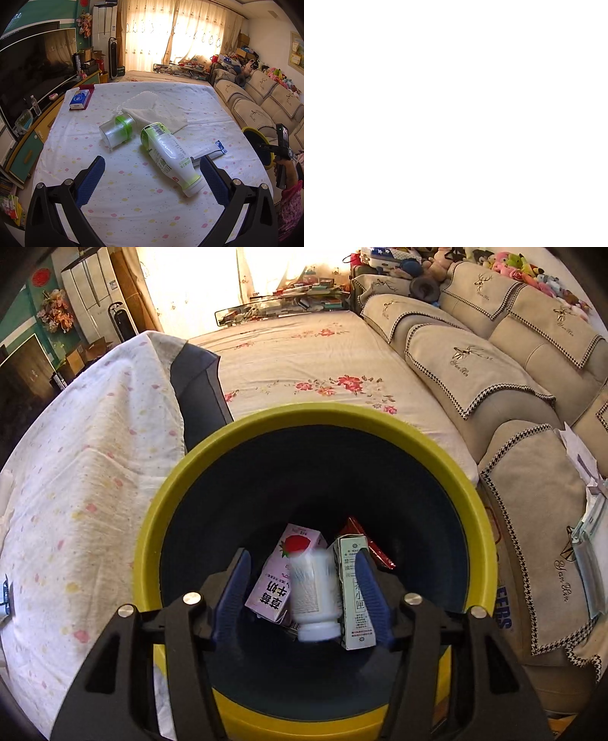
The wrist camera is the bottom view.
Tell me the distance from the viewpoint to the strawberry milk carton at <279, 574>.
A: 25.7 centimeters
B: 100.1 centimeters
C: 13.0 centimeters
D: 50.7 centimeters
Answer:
A: 25.7 centimeters
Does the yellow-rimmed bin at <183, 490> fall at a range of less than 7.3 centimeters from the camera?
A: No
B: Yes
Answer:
A: No
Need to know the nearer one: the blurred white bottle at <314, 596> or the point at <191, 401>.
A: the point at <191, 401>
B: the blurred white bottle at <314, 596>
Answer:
B: the blurred white bottle at <314, 596>
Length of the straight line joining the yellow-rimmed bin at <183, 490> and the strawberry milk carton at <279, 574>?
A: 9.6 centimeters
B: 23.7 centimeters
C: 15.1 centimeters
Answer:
C: 15.1 centimeters
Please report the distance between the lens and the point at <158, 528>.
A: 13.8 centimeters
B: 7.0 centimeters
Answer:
A: 13.8 centimeters
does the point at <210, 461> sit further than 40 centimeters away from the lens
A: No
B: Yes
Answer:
A: No
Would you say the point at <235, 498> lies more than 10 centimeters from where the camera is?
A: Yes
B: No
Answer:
A: Yes
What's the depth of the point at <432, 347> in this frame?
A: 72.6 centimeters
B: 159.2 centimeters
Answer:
A: 72.6 centimeters
